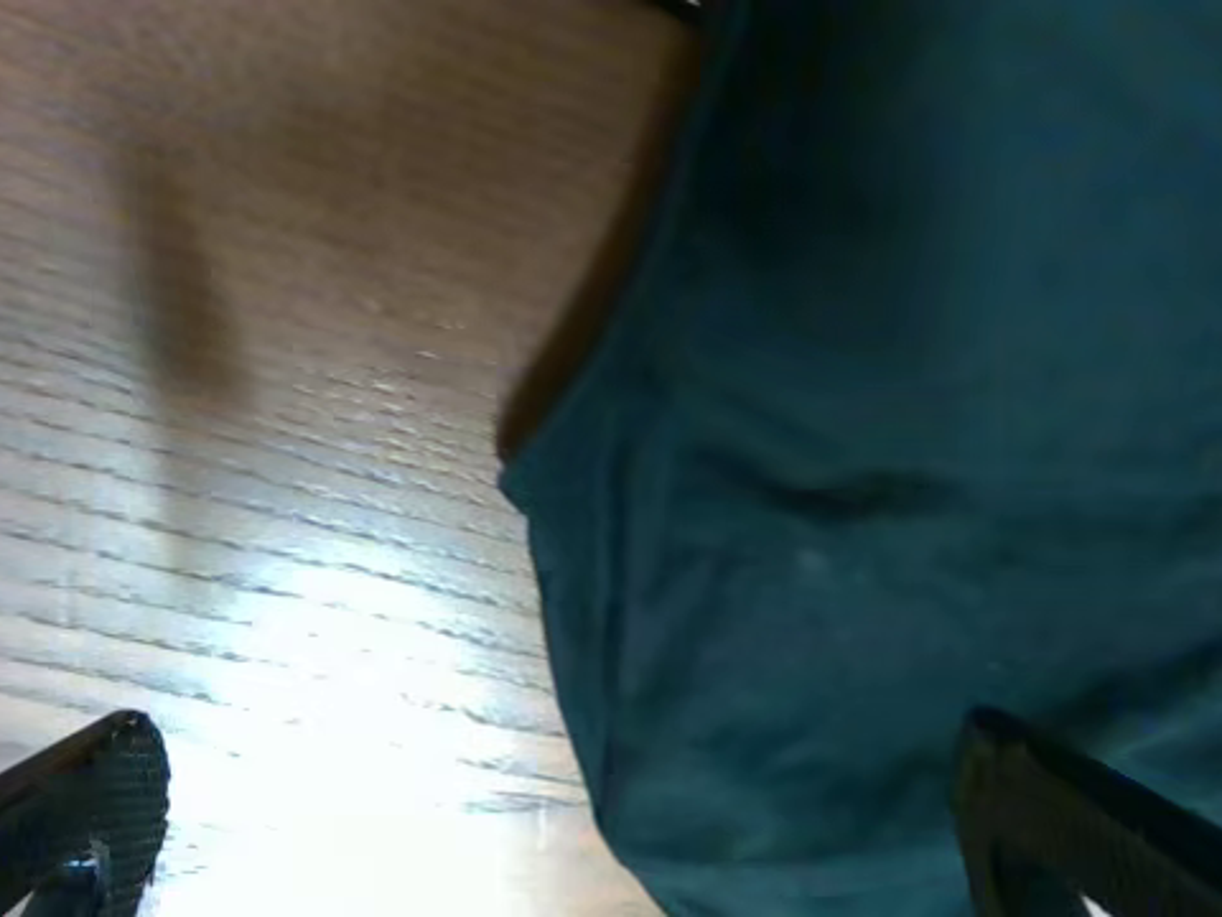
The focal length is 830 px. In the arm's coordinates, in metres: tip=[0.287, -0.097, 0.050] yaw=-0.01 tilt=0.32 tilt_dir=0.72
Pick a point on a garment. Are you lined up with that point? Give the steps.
Garment: at (930, 472)
Going straight down, the gripper lands at: (460, 560)
Gap right in the picture: about 0.097 m
Gap up in the picture: about 0.012 m
Picture right, in the arm's axes = (cos(yaw), sin(yaw)) = (cos(-0.01), sin(-0.01)) = (1.000, -0.010)
Picture up, in the arm's axes = (-sin(yaw), cos(yaw)) = (0.010, 1.000)
Move = gap right * picture right + gap up * picture up = 0.097 * (1.000, -0.010) + 0.012 * (0.010, 1.000) = (0.097, 0.011) m
New position = tip + move = (0.287, -0.097) + (0.097, 0.011) = (0.384, -0.086) m
Length of the move = sqrt(0.097^2 + 0.011^2) = 0.098 m
Lined up (within 0.02 m)? 0.098 >= 0.02, so no
